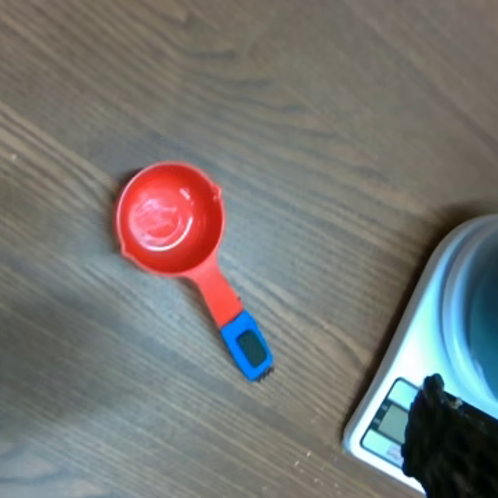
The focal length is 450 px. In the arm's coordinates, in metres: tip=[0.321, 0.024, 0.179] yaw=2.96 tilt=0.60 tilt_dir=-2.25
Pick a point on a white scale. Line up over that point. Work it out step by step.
White scale: at (426, 352)
Going straight down, the gripper lands at: (103, 322)
Offset right in the picture ≈ 0.219 m
Offset up in the picture ≈ -0.023 m
Picture right, in the arm's axes = (cos(yaw), sin(yaw)) = (cos(2.96), sin(2.96)) = (-0.984, 0.181)
Picture up, in the arm's axes = (-sin(yaw), cos(yaw)) = (-0.181, -0.984)
Move = offset right × picture right + offset up × picture up = 0.219 × (-0.984, 0.181) + (-0.023) × (-0.181, -0.984) = (-0.211, 0.062) m
Goal = tip + move = (0.321, 0.024) + (-0.211, 0.062) = (0.110, 0.086) m
Length of the move = √((-0.211)² + 0.062²) = 0.220 m
Already lined up (within 0.02 m)? 0.220 ≥ 0.02, so no
